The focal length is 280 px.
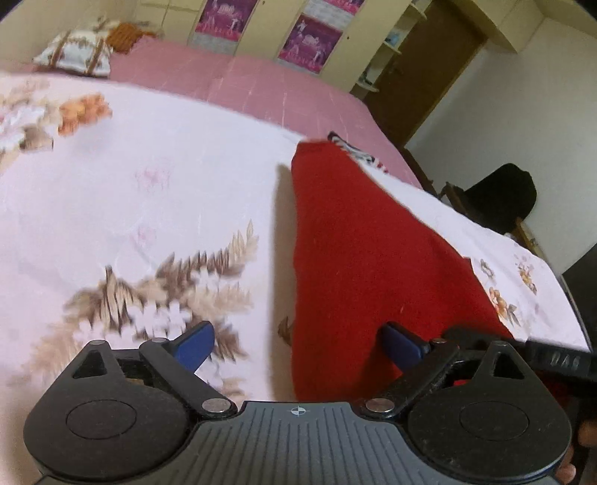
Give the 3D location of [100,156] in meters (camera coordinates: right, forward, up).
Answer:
(-0.205, 0.227, 0.109)

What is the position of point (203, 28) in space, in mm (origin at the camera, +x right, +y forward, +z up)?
(-747, 1578, 1853)

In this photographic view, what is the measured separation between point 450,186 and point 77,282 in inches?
98.51

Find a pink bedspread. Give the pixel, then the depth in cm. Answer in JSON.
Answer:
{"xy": [231, 78], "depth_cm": 109.0}

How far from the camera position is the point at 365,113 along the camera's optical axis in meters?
1.623

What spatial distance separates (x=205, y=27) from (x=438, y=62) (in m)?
2.406

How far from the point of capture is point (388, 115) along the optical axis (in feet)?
9.268

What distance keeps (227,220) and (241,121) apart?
0.218 metres

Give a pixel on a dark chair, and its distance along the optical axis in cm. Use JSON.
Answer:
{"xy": [500, 202], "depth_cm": 184.4}

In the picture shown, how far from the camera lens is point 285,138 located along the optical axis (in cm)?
40.8

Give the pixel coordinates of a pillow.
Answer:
[75,56]

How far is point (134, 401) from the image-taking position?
5.7cm

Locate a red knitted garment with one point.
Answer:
[358, 239]

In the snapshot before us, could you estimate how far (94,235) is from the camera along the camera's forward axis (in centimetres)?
18.3

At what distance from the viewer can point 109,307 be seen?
0.159 m

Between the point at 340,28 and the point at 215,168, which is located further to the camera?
the point at 340,28

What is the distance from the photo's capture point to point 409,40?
205.4 cm

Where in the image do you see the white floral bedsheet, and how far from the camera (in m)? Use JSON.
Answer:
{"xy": [157, 179], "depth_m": 0.245}

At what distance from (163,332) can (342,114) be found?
148.4cm

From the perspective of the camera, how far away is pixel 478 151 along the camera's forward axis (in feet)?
7.347

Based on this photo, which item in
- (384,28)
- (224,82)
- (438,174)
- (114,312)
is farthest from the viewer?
(438,174)

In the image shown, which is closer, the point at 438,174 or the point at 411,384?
the point at 411,384
